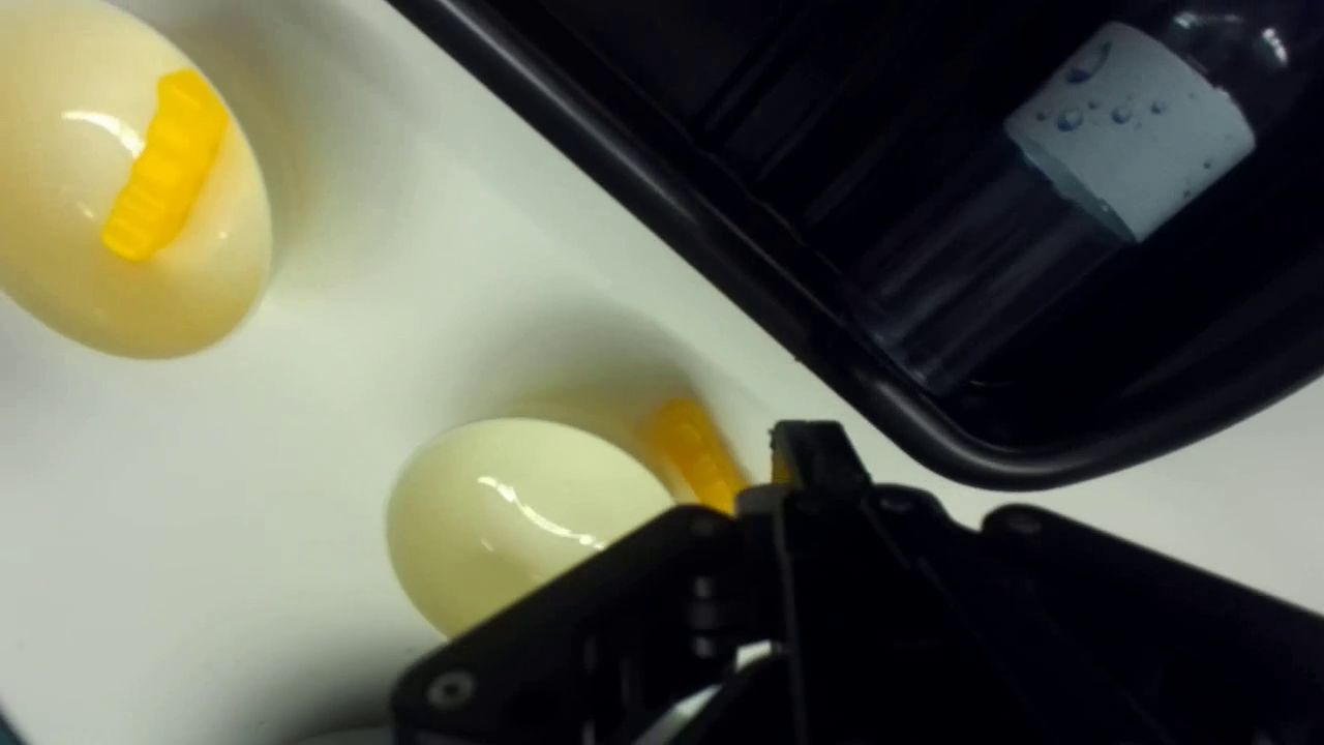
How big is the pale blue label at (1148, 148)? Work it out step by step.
Actual size ≈ 3.4 cm
Edge pixels: (1064, 62), (1196, 197)
Size in the image = √((1196 - 1064)² + (197 - 62)²) = 189 px
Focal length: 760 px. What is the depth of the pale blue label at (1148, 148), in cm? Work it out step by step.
Distance from the camera = focal length · actual size / size in the image = 760 · 3.4 / 189 = 13.7 cm
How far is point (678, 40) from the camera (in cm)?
17.1
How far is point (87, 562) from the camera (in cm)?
26.8
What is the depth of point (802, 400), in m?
0.206
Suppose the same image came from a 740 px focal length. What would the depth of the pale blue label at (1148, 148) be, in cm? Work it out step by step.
Distance from the camera = focal length · actual size / size in the image = 740 · 3.4 / 189 = 13.3 cm
